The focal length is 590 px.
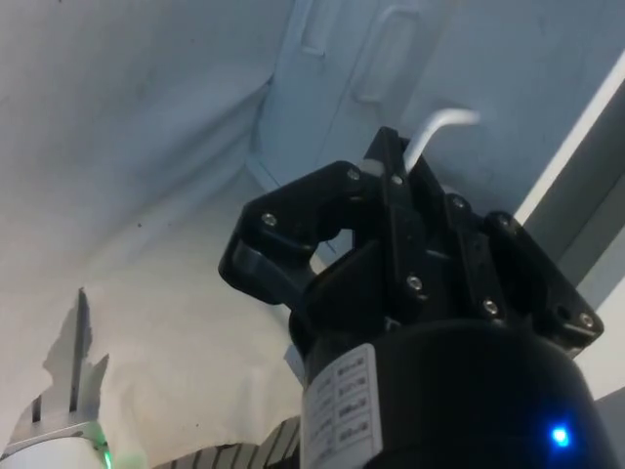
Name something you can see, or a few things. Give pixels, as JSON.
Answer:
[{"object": "white top drawer handle", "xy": [442, 119]}]

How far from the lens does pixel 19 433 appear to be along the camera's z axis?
0.660 meters

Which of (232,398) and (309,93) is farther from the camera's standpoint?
(232,398)

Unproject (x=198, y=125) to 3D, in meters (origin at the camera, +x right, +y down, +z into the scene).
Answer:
(-0.101, -0.105, 0.521)

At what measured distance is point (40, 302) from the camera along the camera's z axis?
22.04 inches

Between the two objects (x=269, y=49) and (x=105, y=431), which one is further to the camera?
(x=105, y=431)

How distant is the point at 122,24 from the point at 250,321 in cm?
42.6

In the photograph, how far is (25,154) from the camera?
0.458m

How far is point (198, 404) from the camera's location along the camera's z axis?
832 millimetres

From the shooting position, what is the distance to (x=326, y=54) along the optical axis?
459mm

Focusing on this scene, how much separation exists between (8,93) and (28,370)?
309 mm

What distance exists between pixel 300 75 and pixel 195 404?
0.515 metres

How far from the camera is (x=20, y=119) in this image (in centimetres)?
43.8

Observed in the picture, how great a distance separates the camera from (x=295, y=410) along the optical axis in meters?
1.002

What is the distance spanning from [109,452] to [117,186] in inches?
13.98

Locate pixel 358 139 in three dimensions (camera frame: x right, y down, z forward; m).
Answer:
(0.032, -0.078, 0.435)

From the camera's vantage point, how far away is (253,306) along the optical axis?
745mm

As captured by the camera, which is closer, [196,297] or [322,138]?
[322,138]
